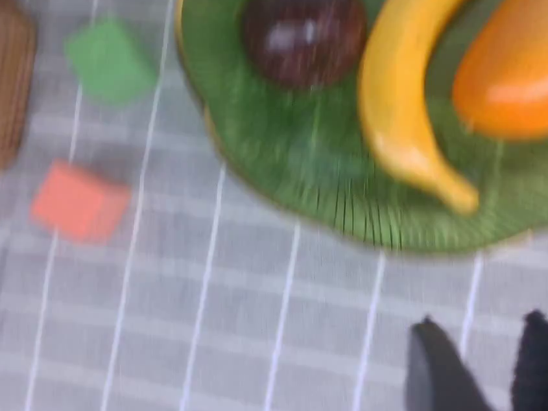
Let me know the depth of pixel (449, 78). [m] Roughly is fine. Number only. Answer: 0.32
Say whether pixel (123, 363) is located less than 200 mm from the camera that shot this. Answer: nope
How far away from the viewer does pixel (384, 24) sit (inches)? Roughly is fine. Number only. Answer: 12
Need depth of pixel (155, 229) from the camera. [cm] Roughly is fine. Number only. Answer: 36
